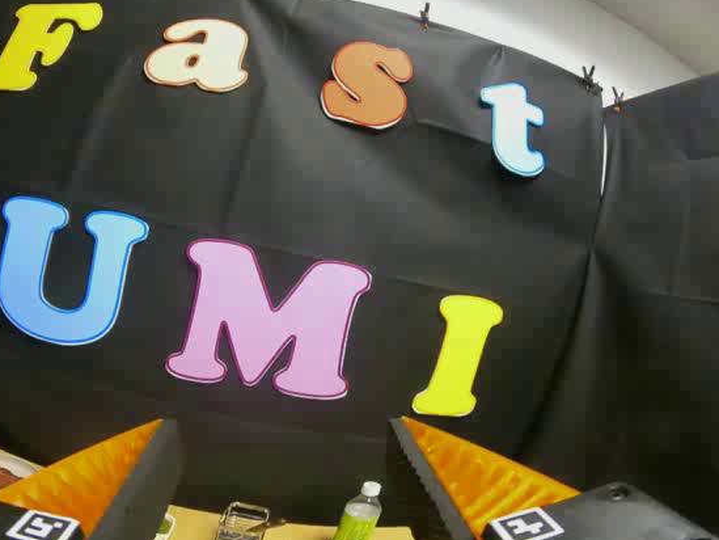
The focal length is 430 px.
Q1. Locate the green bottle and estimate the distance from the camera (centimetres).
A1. x=355, y=524, 58.4 cm

